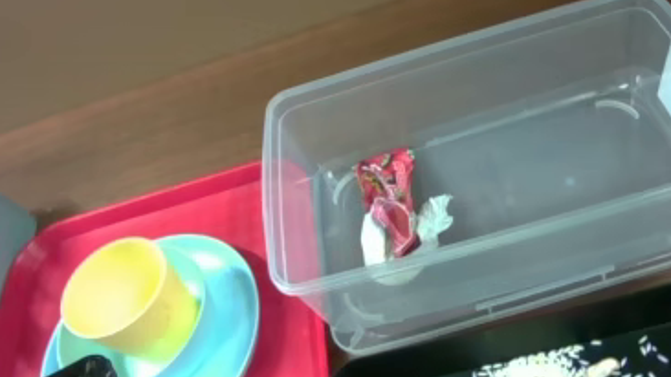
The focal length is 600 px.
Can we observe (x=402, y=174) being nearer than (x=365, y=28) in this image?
Yes

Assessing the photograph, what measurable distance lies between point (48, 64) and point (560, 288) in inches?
23.37

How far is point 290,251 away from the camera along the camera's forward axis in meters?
0.404

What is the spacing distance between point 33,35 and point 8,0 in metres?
0.044

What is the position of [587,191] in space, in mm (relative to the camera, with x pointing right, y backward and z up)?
(199, -449, -2)

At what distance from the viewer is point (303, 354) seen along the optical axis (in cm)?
45.2

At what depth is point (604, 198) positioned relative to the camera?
440 mm

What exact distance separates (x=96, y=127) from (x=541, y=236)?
540 millimetres

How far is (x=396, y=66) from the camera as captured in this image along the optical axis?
0.461m

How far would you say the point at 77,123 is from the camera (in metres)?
0.722

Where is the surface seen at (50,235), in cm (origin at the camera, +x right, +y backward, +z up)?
(-26.9, -60.1, -4.4)

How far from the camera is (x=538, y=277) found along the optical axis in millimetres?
403

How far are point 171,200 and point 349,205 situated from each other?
179 millimetres

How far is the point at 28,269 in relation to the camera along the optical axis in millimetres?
590

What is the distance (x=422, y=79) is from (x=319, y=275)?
0.569 ft

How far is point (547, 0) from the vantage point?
23.51 inches

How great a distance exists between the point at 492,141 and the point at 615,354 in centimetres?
20.4

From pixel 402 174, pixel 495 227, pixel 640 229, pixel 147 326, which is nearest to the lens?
pixel 640 229

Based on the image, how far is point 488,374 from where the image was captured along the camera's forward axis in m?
0.394

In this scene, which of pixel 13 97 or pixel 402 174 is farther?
pixel 13 97

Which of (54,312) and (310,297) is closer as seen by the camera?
(310,297)

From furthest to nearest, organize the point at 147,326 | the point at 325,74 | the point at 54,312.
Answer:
the point at 325,74, the point at 54,312, the point at 147,326

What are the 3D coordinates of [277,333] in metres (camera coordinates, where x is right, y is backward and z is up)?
(-0.042, -0.469, -0.112)
